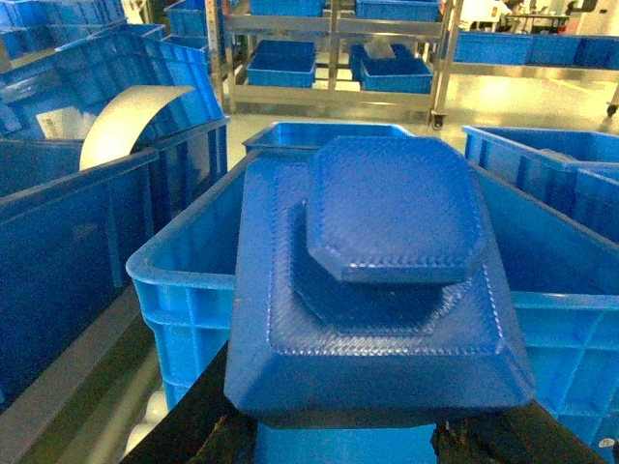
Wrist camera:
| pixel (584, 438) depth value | 24 cm |
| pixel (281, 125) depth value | 99 cm |
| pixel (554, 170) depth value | 59 cm |
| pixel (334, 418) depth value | 7 cm |
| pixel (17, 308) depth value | 33 cm |
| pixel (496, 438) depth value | 6 cm |
